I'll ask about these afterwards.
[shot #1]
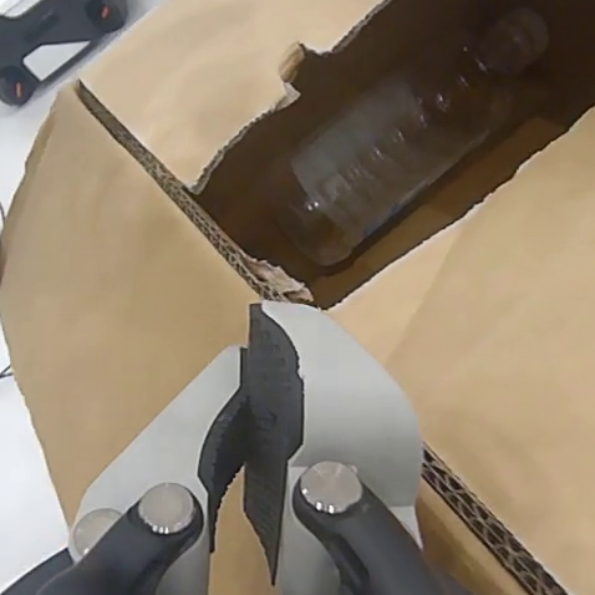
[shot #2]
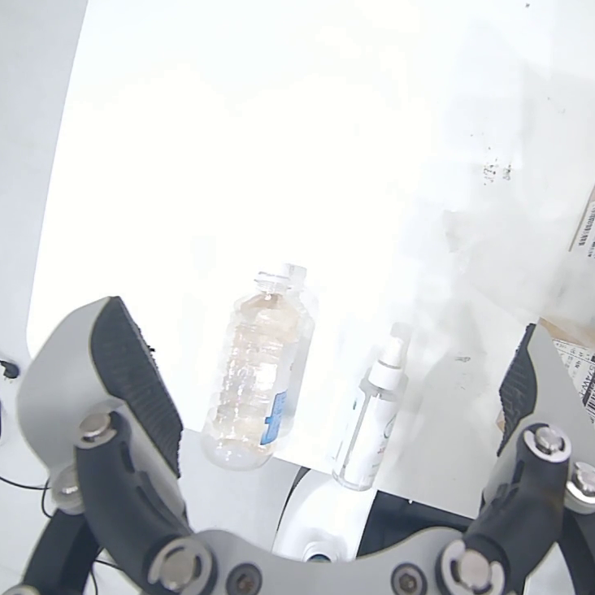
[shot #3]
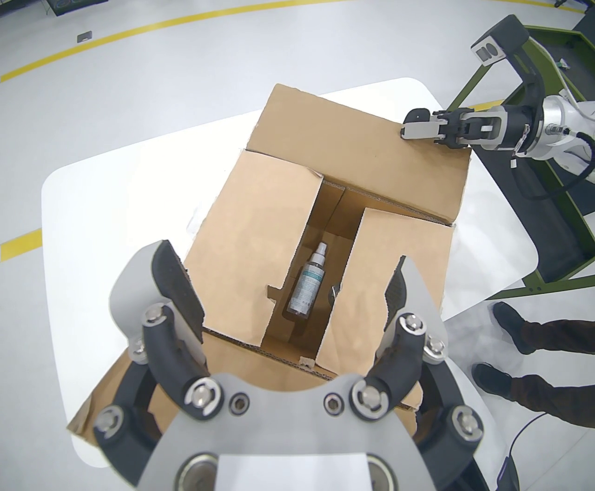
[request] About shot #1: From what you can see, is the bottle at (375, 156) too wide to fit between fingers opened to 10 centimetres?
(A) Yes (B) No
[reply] (B)
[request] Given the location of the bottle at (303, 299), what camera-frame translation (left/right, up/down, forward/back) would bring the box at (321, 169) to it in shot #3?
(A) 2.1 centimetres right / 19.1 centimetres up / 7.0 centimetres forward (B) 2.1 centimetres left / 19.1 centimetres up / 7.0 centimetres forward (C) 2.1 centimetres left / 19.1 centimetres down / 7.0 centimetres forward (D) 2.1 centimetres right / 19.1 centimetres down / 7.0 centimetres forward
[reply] (C)
